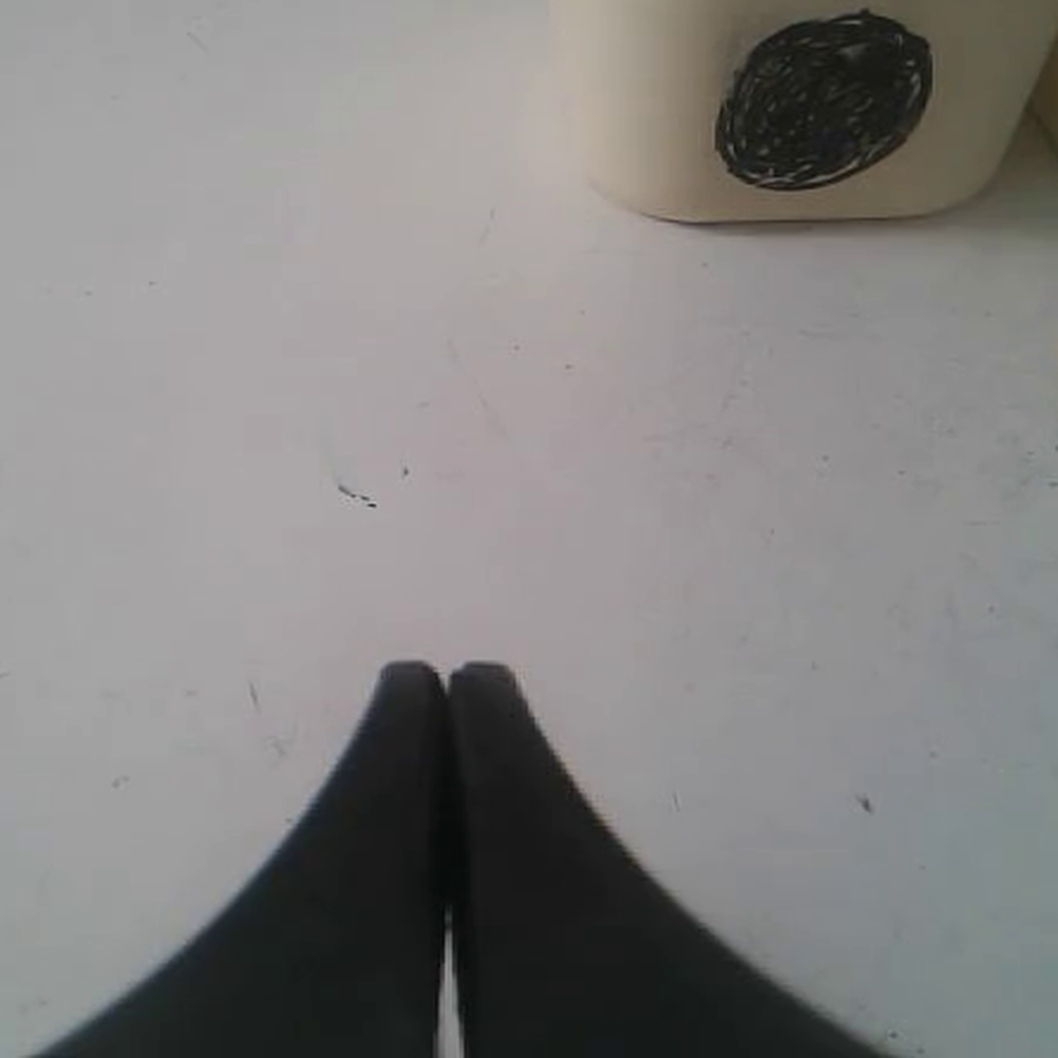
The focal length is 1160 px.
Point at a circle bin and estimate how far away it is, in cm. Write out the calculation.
Position in the image: (824, 76)
Opposite edges: (562, 72), (1037, 72)
Size in pixels = 1037 - 562 = 475 px
Actual size ≈ 15.7 cm
Depth = focal length * actual size / size in pixels = 1160 * 15.7 / 475 = 38.3 cm
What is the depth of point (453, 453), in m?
0.331
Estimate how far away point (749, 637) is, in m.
0.282
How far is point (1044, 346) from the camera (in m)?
0.366
